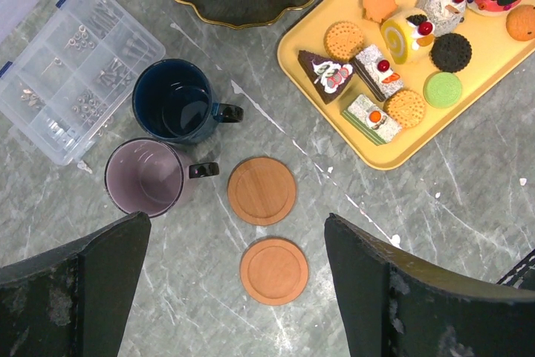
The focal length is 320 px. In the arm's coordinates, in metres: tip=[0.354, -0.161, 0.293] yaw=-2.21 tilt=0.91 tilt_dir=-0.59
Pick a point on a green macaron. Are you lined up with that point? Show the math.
Green macaron: at (442, 87)
Spot straight below the gripper: (258, 199)
Gap right in the picture ≈ 0.231 m
Gap up in the picture ≈ 0.145 m
Picture right, in the arm's axes = (cos(yaw), sin(yaw)) = (cos(-2.21), sin(-2.21)) = (-0.597, -0.803)
Picture up, in the arm's axes = (-sin(yaw), cos(yaw)) = (0.803, -0.597)
Move = gap right * picture right + gap up * picture up = 0.231 * (-0.597, -0.803) + 0.145 * (0.803, -0.597) = (-0.021, -0.272) m
New position = tip + move = (0.354, -0.161) + (-0.021, -0.272) = (0.333, -0.433) m
Length of the move = sqrt((-0.021)^2 + (-0.272)^2) = 0.273 m
Lined up (within 0.02 m)? 0.273 >= 0.02, so no
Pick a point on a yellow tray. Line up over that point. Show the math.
Yellow tray: at (499, 52)
Spot straight below the gripper: (258, 199)
Gap right in the picture ≈ 0.305 m
Gap up in the picture ≈ 0.190 m
Picture right, in the arm's axes = (cos(yaw), sin(yaw)) = (cos(-2.21), sin(-2.21)) = (-0.597, -0.803)
Picture up, in the arm's axes = (-sin(yaw), cos(yaw)) = (0.803, -0.597)
Move = gap right * picture right + gap up * picture up = 0.305 * (-0.597, -0.803) + 0.190 * (0.803, -0.597) = (-0.030, -0.358) m
New position = tip + move = (0.354, -0.161) + (-0.030, -0.358) = (0.324, -0.519) m
Length of the move = sqrt((-0.030)^2 + (-0.358)^2) = 0.359 m
Lined up before the move (within 0.02 m)? 0.359 >= 0.02, so no
